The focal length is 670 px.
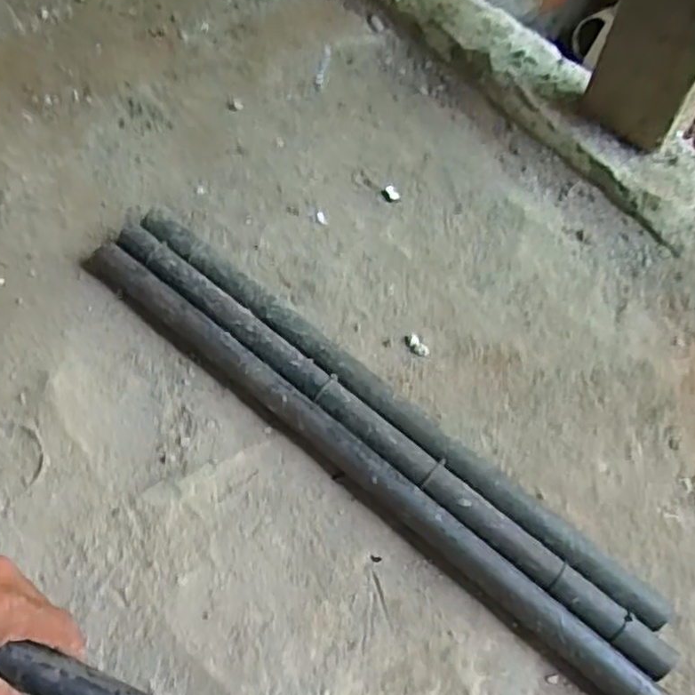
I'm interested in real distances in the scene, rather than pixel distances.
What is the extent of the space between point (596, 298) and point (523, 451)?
0.713 ft

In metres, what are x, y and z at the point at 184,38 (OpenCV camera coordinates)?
(-0.206, -0.380, 0.864)

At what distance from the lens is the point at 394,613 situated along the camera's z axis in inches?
20.72

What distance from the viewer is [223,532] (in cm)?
53.2

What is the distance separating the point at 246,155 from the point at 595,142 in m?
0.390

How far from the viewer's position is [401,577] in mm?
547

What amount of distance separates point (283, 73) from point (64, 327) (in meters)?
0.455

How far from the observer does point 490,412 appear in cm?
65.3

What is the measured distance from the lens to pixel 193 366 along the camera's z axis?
2.048ft

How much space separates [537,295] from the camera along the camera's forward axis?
0.721 m

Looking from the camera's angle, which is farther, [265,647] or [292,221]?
[292,221]

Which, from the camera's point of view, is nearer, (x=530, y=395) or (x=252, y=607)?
(x=252, y=607)

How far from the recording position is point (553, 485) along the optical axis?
2.009 feet

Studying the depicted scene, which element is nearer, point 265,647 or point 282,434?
point 265,647

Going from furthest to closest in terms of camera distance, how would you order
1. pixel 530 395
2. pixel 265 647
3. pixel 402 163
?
pixel 402 163 → pixel 530 395 → pixel 265 647

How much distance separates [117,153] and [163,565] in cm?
46.3

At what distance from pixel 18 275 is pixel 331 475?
36.4cm

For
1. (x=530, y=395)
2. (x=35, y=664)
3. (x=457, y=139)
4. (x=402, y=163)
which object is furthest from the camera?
(x=457, y=139)

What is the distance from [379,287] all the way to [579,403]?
0.221 metres

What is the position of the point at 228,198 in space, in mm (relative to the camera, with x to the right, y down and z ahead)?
(-131, -160, 743)

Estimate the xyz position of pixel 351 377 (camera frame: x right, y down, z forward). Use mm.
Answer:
(2, 28, 610)

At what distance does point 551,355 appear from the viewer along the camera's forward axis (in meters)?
0.699

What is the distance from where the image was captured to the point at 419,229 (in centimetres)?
74.5
